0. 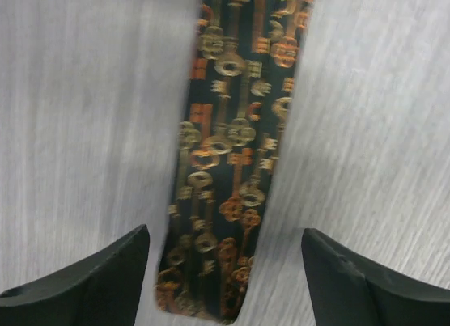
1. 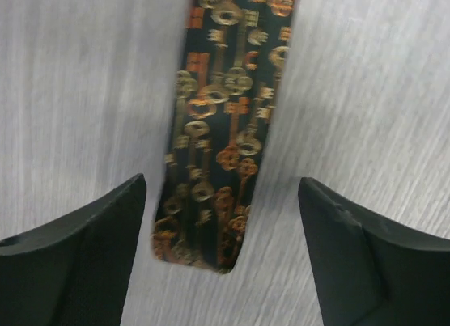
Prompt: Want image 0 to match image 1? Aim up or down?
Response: Down.

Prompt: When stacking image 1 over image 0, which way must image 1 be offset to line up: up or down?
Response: Down.

